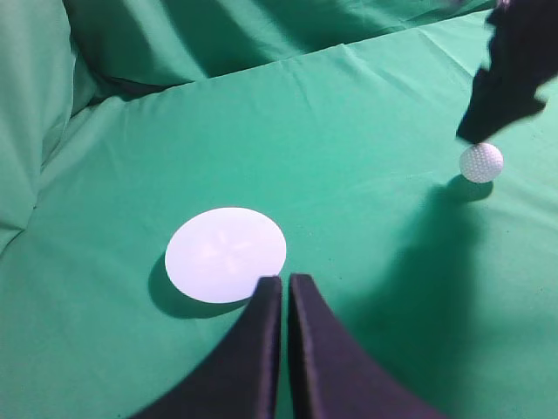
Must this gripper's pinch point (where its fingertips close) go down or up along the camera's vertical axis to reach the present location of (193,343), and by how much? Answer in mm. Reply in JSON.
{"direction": "down", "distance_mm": 94}

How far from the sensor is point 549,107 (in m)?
0.516

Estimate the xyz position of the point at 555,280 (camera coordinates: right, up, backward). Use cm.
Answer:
(22.4, -6.9, -35.1)

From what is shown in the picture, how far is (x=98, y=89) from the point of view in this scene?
73.1 cm

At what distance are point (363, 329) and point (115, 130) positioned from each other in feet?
1.622

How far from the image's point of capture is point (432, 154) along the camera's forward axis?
491 millimetres

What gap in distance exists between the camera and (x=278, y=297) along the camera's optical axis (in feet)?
0.337

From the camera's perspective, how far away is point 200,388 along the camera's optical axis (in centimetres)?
6.7

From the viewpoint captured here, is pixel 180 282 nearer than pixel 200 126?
Yes

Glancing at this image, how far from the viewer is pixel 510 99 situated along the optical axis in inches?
11.83

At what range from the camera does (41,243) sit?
1.625 ft

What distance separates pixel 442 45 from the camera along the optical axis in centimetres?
67.9

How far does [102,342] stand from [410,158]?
36.9cm

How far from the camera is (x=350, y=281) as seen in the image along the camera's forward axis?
38.5 centimetres

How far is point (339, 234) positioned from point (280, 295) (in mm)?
330

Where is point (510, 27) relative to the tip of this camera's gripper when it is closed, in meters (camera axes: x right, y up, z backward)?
(0.147, 0.140, -0.159)

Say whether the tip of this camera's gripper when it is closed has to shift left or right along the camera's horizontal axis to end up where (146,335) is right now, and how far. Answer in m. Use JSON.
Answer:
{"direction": "left", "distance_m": 0.119}

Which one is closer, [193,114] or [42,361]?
[42,361]

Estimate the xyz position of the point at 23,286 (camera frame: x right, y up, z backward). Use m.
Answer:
(-0.265, -0.095, -0.449)

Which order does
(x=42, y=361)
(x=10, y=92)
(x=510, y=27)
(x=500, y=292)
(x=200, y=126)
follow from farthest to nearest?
(x=200, y=126) > (x=10, y=92) > (x=42, y=361) > (x=500, y=292) > (x=510, y=27)

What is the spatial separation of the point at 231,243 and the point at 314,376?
36.7cm

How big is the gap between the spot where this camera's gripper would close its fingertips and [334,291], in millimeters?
269

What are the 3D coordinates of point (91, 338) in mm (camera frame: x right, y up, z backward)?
(-169, -128, -389)

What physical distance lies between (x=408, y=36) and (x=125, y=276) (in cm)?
58.6

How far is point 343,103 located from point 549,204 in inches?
11.50

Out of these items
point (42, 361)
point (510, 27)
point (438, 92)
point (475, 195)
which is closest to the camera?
point (510, 27)

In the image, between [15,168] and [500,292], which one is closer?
[500,292]
